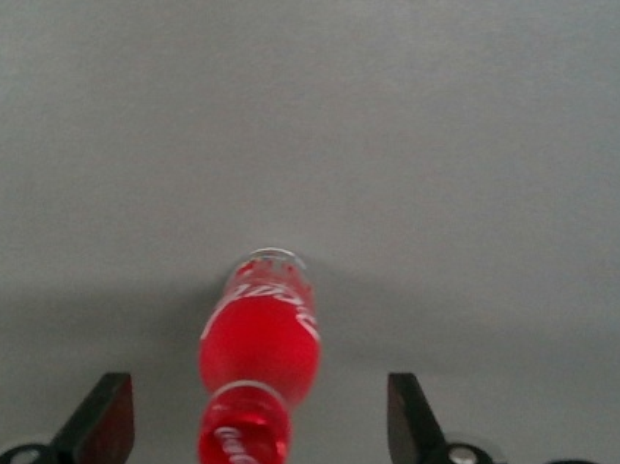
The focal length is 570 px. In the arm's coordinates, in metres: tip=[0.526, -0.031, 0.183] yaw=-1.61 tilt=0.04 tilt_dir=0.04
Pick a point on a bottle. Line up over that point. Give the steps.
Bottle: pixel (260, 341)
Going straight down, the gripper lands at: (264, 321)
Offset right in the picture ≈ -0.001 m
Offset up in the picture ≈ -0.004 m
Picture right, in the arm's axes = (cos(yaw), sin(yaw)) = (cos(-1.61), sin(-1.61)) = (-0.039, -0.999)
Picture up, in the arm's axes = (-sin(yaw), cos(yaw)) = (0.999, -0.039)
Move = offset right * picture right + offset up * picture up = -0.001 * (-0.039, -0.999) + (-0.004) * (0.999, -0.039) = (-0.004, 0.001) m
Goal = tip + move = (0.526, -0.031) + (-0.004, 0.001) = (0.522, -0.030) m
Length of the move = sqrt((-0.004)^2 + 0.001^2) = 0.004 m
Lined up before moving (within 0.02 m)? 0.004 < 0.02, so yes
